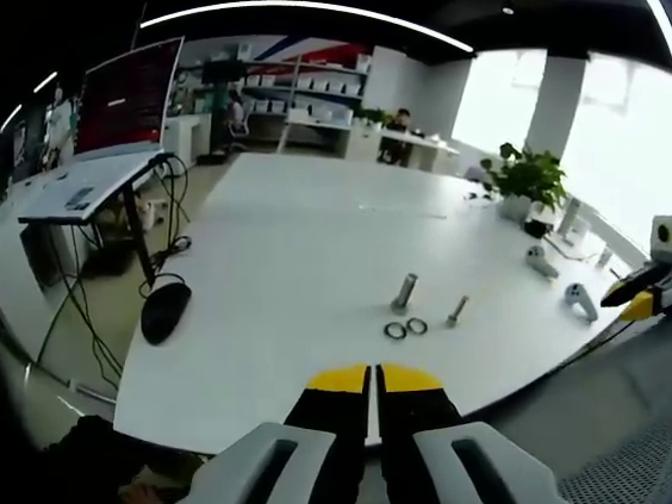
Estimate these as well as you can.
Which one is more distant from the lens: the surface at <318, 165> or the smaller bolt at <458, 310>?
The surface at <318, 165>

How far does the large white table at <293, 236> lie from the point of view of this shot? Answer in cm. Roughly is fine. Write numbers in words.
Fifty-four centimetres

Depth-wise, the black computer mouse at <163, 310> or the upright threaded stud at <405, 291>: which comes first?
The black computer mouse

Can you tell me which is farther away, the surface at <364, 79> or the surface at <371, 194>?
The surface at <364, 79>

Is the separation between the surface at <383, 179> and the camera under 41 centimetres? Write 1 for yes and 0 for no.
0

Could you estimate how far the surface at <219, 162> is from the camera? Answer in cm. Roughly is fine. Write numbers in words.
Three hundred fifty-three centimetres

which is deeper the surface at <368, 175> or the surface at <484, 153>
The surface at <484, 153>

